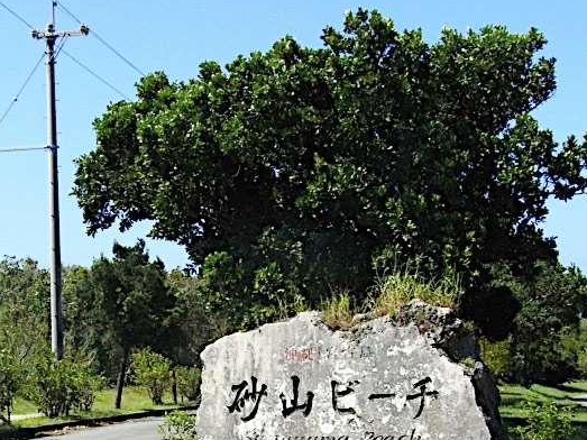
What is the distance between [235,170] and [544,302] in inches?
1242

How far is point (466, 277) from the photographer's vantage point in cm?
2282

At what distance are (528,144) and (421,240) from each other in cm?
381

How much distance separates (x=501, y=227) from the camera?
77.1 feet

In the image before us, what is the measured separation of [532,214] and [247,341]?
12357mm

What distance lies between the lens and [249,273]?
22921mm

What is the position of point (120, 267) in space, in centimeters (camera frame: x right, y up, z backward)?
(-686, -189, -4100)

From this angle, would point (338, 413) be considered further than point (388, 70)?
No

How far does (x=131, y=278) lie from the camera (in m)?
41.1

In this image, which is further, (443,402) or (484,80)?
(484,80)

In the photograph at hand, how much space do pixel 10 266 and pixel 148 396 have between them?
15.8 meters

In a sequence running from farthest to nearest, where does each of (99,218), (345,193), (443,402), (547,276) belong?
(547,276)
(99,218)
(345,193)
(443,402)

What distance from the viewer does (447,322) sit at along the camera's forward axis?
42.0 feet

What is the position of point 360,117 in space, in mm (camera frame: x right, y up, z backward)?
(1440, 2197, -22441)

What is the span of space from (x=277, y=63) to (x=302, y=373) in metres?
11.3

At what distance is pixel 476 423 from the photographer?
39.4ft

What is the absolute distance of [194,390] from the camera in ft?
148

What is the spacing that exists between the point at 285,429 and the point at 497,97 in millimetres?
13194

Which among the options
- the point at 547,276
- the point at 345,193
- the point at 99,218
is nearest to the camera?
the point at 345,193

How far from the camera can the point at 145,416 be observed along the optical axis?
3552 centimetres

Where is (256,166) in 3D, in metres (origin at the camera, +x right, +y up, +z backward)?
(-0.84, 1.21, -23.66)

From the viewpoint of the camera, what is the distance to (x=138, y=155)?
2514 centimetres

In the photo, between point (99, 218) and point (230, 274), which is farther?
point (99, 218)
